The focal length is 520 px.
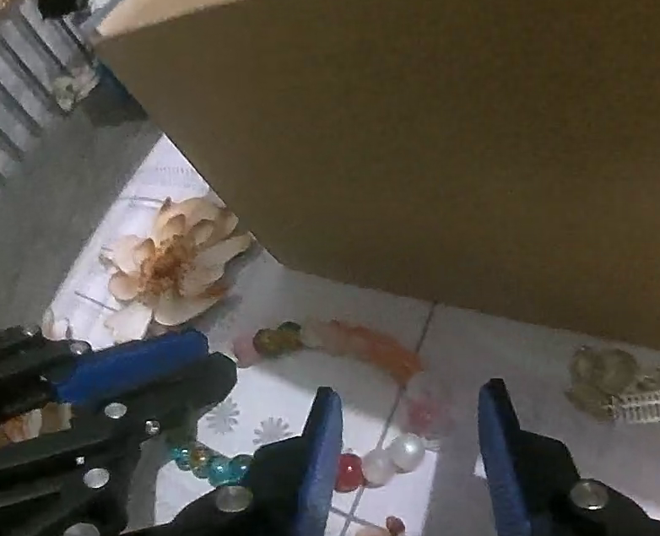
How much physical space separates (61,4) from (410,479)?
6.973ft

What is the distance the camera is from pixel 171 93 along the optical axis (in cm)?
12.7

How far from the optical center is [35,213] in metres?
1.66

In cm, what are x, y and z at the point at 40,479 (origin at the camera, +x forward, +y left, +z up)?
(11.7, 8.1, -5.5)

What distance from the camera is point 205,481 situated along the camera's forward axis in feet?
0.56

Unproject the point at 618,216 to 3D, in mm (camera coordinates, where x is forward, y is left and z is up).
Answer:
(85, -53, 10)

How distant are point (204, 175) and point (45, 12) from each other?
7.014ft

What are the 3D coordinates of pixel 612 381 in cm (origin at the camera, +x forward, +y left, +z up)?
(12.7, -7.8, -3.2)

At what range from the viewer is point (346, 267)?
0.575ft

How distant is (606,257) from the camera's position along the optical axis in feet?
0.32

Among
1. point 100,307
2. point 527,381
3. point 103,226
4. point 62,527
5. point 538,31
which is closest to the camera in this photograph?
point 538,31

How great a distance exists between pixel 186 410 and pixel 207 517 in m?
0.09

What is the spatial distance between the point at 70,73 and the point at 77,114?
1.195 ft

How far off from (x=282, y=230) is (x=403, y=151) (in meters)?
0.08

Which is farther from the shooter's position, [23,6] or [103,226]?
[23,6]

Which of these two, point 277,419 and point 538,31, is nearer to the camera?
point 538,31

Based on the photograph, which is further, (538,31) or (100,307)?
(100,307)

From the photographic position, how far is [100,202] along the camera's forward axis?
1.43 m

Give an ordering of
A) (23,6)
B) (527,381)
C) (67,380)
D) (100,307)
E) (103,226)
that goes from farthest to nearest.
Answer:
(23,6), (103,226), (100,307), (67,380), (527,381)

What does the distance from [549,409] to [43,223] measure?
1797mm

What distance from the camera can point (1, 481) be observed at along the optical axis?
0.11 metres

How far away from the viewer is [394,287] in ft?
0.57

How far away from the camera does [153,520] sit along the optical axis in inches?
6.74
